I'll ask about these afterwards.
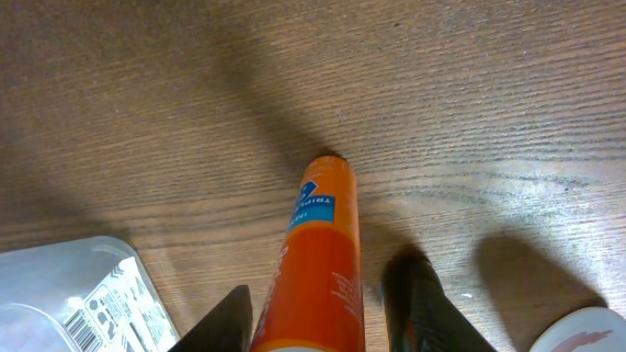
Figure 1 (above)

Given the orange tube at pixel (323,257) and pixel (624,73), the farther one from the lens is pixel (624,73).
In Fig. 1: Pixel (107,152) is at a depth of eight inches.
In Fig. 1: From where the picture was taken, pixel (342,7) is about six inches away.
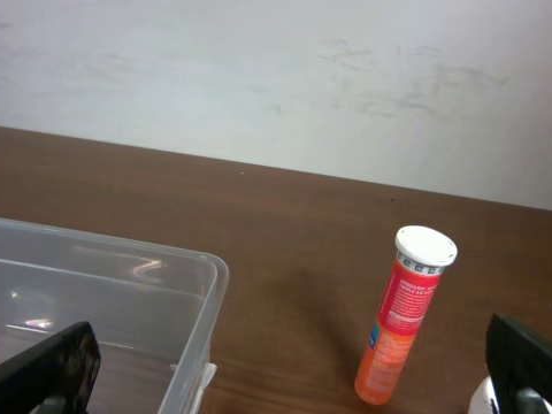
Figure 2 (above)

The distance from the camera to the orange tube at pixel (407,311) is eight inches.
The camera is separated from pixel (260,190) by twenty-one inches.
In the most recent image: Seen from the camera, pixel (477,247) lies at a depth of eighteen inches.
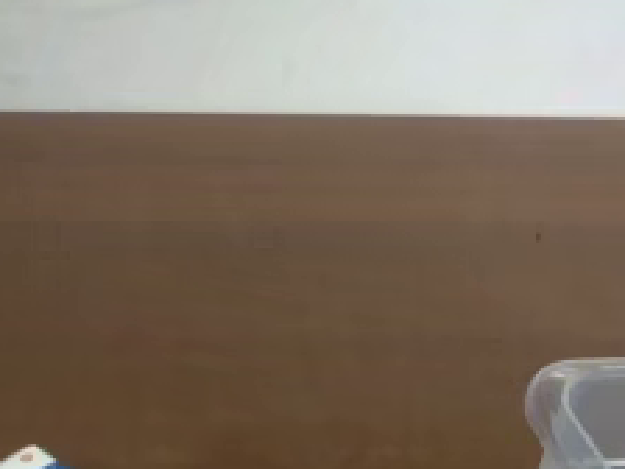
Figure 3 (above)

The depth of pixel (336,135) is twenty-four inches.
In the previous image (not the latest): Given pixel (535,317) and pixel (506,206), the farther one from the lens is pixel (506,206).
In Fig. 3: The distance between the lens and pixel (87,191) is twenty inches.
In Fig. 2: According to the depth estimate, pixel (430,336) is thirteen inches from the camera.
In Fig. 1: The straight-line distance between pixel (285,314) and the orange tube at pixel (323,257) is one inch.
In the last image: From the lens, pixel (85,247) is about eighteen inches away.
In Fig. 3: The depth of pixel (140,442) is fourteen inches.
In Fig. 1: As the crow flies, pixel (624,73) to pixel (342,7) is five inches.
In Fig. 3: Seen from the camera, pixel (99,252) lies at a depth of eighteen inches.
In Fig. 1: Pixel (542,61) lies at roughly six inches from the camera.
